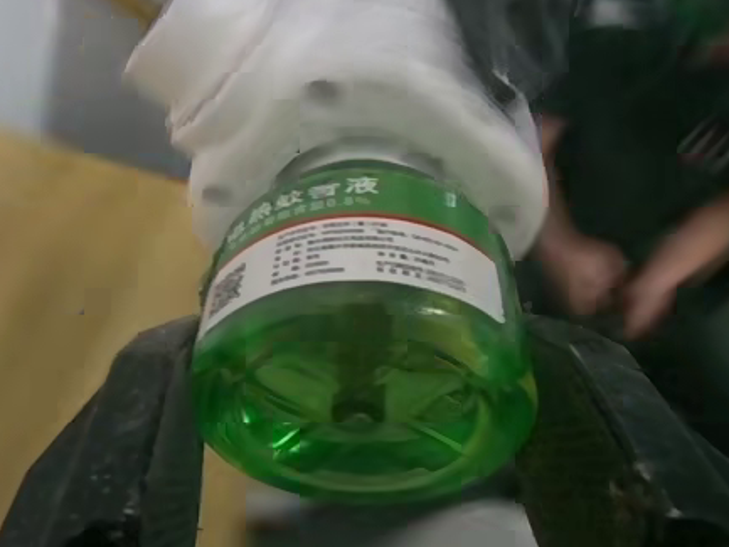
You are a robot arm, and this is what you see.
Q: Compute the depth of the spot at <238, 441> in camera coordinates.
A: about 8.1 cm
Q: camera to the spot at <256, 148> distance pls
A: about 9.9 cm
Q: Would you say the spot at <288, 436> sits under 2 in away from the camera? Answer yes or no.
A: no
